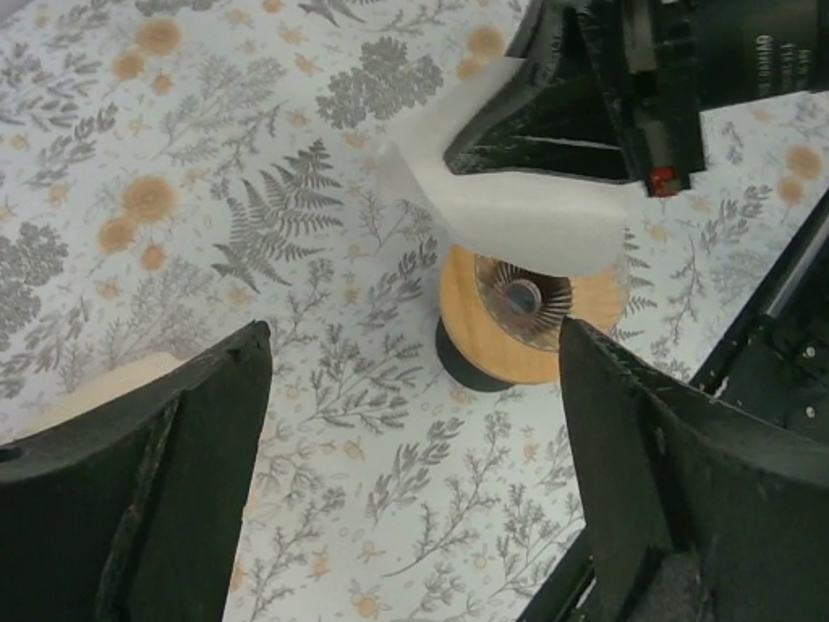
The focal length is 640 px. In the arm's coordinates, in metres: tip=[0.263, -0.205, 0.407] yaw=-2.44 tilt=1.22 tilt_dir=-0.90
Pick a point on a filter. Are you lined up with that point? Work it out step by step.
Filter: pixel (517, 204)
Where the gripper would land if lowered straight down: (372, 443)
Gap right in the picture ≈ 0.049 m
Gap up in the picture ≈ 0.074 m
Picture right, in the arm's axes = (cos(yaw), sin(yaw)) = (cos(-2.44), sin(-2.44)) = (-0.764, -0.645)
Picture up, in the arm's axes = (-sin(yaw), cos(yaw)) = (0.645, -0.764)
Move = gap right * picture right + gap up * picture up = 0.049 * (-0.764, -0.645) + 0.074 * (0.645, -0.764) = (0.010, -0.088) m
Goal = tip + move = (0.263, -0.205) + (0.010, -0.088) = (0.273, -0.293) m
Length of the move = sqrt(0.010^2 + (-0.088)^2) = 0.089 m
Lined up (within 0.02 m)? 0.089 >= 0.02, so no
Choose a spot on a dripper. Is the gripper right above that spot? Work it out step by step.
Dripper: pixel (517, 331)
Where the gripper would land if lowered straight down: (372, 443)
Gap right in the picture ≈ 0.089 m
Gap up in the picture ≈ 0.062 m
Picture right, in the arm's axes = (cos(yaw), sin(yaw)) = (cos(-2.44), sin(-2.44)) = (-0.764, -0.645)
Picture up, in the arm's axes = (-sin(yaw), cos(yaw)) = (0.645, -0.764)
Move = gap right * picture right + gap up * picture up = 0.089 * (-0.764, -0.645) + 0.062 * (0.645, -0.764) = (-0.028, -0.105) m
Goal = tip + move = (0.263, -0.205) + (-0.028, -0.105) = (0.235, -0.310) m
Length of the move = sqrt((-0.028)^2 + (-0.105)^2) = 0.109 m
Lined up (within 0.02 m)? 0.109 >= 0.02, so no
